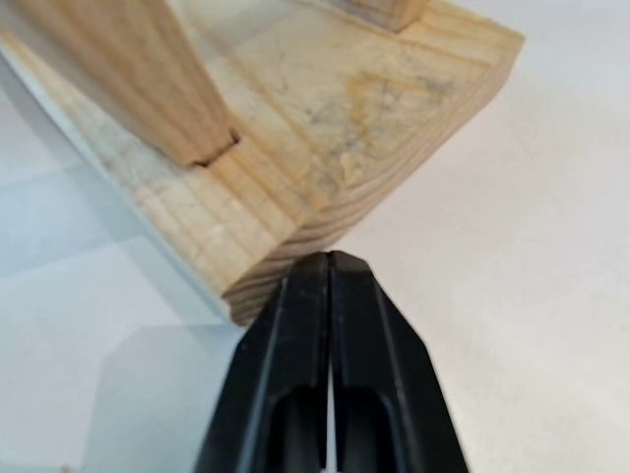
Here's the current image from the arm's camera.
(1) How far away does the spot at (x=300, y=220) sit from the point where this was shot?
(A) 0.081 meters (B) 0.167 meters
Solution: A
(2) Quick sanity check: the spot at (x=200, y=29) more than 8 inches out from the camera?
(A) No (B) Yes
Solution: A
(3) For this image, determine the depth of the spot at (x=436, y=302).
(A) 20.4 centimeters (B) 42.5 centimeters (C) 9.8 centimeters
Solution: C
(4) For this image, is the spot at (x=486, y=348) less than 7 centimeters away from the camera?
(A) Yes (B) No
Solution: B
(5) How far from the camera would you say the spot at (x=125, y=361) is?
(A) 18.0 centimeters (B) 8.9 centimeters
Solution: B
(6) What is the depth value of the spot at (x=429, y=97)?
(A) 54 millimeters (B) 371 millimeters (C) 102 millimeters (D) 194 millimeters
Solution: C
